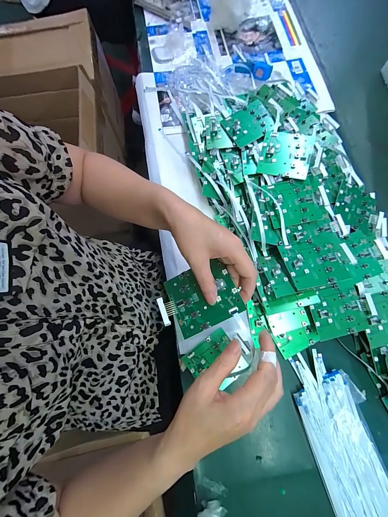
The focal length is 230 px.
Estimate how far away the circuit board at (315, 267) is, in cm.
33.5
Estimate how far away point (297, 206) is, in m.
0.356
